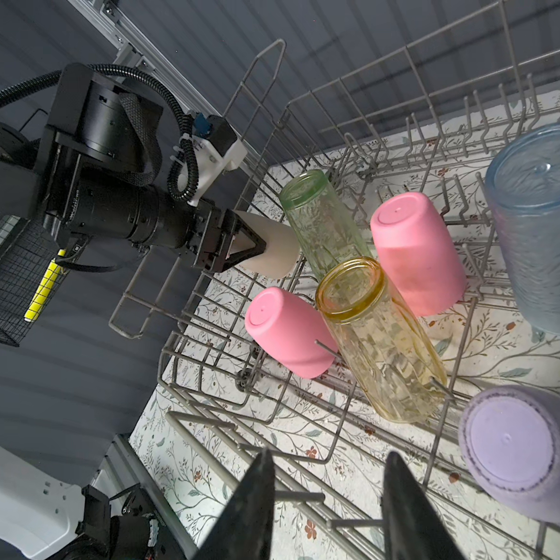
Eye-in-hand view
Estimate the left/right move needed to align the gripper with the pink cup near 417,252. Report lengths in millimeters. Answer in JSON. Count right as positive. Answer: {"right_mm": 86}
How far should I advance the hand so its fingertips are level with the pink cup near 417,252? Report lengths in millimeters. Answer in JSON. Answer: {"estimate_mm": 217}
